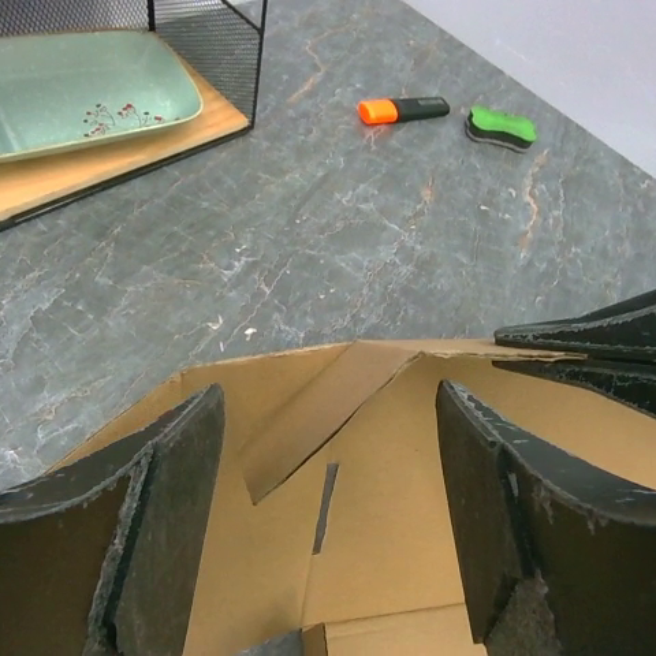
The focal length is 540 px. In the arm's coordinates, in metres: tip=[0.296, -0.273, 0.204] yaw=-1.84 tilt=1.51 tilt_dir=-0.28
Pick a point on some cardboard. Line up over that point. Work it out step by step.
Cardboard: pixel (345, 406)
Spot straight below the gripper: (317, 430)
Offset right in the image ≈ 0.006 m
Offset up in the image ≈ 0.004 m
Image right, in the arm's axes = (cos(yaw), sin(yaw)) = (cos(-1.84), sin(-1.84)) = (-0.266, -0.964)
Image up, in the arm's axes = (-sin(yaw), cos(yaw)) = (0.964, -0.266)
Move = offset right × image right + offset up × image up = 0.006 × (-0.266, -0.964) + 0.004 × (0.964, -0.266) = (0.002, -0.007) m
Goal = tip + move = (0.296, -0.273) + (0.002, -0.007) = (0.298, -0.280) m
Length of the move = √(0.002² + (-0.007)²) = 0.007 m
Lined up to begin with (within 0.02 m)? 0.007 < 0.02, so yes
